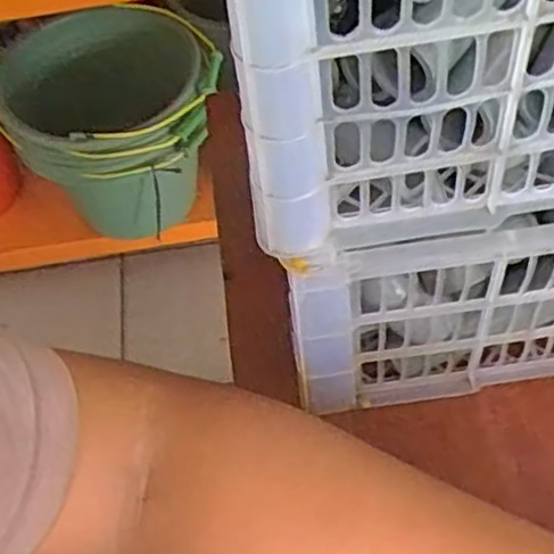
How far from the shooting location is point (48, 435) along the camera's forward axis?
33.1cm

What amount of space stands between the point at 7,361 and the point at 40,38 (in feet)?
2.939

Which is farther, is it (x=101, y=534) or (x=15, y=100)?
(x=15, y=100)

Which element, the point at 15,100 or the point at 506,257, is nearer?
the point at 506,257

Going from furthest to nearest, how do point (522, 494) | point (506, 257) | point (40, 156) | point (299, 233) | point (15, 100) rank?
point (15, 100), point (40, 156), point (522, 494), point (506, 257), point (299, 233)

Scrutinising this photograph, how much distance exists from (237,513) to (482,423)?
15.7 cm

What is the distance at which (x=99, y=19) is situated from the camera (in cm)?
105.0

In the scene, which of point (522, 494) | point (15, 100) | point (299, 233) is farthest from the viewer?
point (15, 100)

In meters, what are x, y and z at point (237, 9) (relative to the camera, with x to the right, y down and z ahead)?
(-0.012, -0.081, 0.231)

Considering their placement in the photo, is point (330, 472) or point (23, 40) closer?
point (330, 472)

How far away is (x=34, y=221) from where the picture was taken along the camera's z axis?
1.183 metres

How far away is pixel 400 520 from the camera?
1.069 ft

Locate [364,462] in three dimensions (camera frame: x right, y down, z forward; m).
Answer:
(0.040, 0.085, 0.345)

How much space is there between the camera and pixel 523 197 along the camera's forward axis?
312 mm

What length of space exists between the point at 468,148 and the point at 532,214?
2.07 inches

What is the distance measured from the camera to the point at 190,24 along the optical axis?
3.350 feet

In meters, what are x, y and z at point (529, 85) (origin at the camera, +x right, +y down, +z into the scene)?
(0.087, -0.066, 0.263)

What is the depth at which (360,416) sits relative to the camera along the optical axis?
16.85 inches

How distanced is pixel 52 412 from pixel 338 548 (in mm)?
137

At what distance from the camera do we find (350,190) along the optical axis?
319 millimetres

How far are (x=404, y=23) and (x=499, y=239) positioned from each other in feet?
0.395

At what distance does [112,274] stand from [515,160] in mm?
1171

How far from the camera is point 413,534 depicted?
1.056 ft
